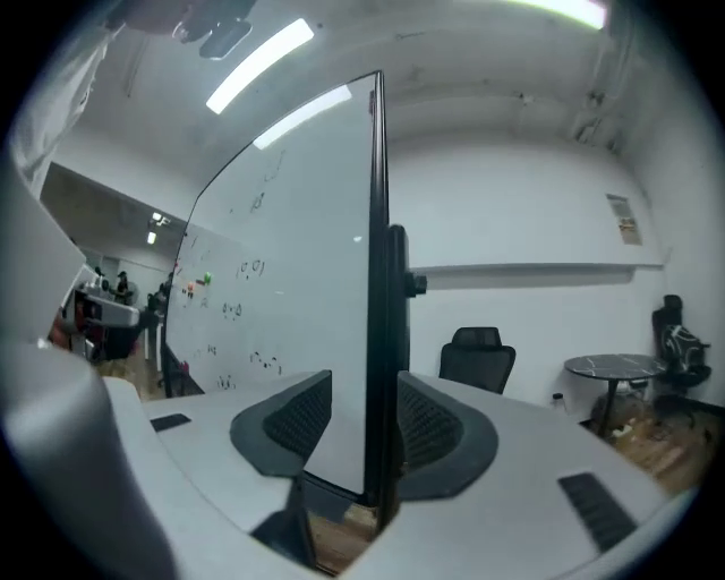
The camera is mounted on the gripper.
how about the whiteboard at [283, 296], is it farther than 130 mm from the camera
Yes.
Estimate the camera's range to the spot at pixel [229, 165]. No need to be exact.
522 mm.
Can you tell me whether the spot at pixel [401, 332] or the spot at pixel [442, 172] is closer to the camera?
The spot at pixel [401, 332].
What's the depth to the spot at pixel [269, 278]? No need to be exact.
245 mm.
